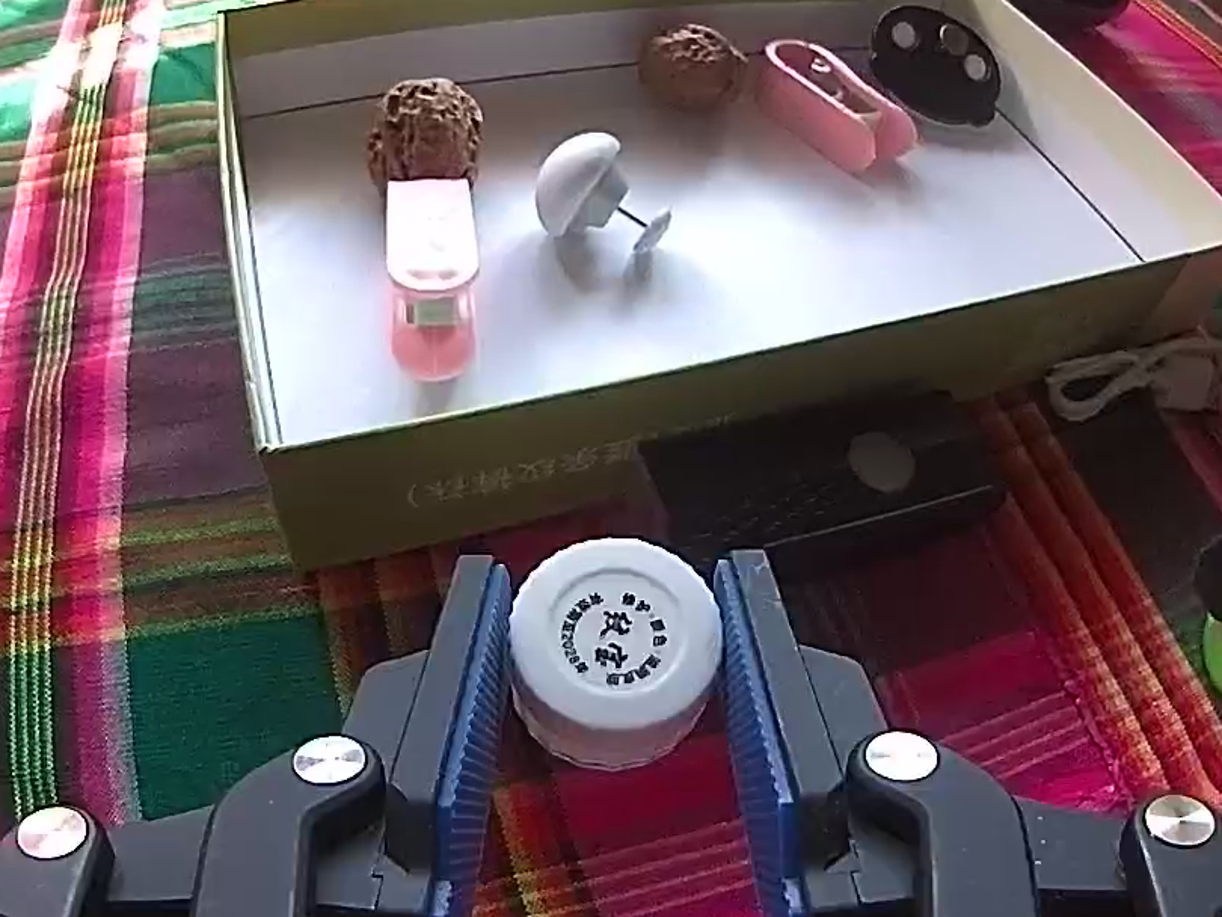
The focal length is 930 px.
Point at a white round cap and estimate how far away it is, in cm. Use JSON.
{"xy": [619, 637], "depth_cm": 11.0}
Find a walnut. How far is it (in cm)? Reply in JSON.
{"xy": [426, 133], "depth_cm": 20.2}
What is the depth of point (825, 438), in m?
0.160
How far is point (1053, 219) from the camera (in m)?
0.249
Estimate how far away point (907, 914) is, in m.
0.064
